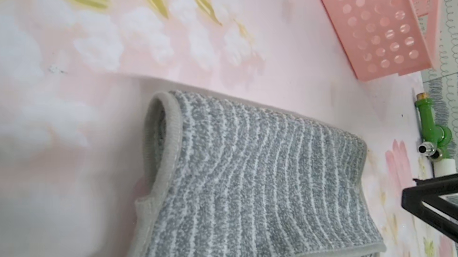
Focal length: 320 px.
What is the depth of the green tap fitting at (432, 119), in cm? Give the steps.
Real size ≈ 10.7 cm
Edges: (428, 96), (441, 158)
Size in the image = √((441 − 428)² + (158 − 96)²) = 63 px
Depth = focal length × real size ÷ size in the image = 320 × 10.7 ÷ 63 = 54.3 cm
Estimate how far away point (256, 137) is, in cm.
20.6
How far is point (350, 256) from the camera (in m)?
0.270
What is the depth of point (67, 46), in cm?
15.0
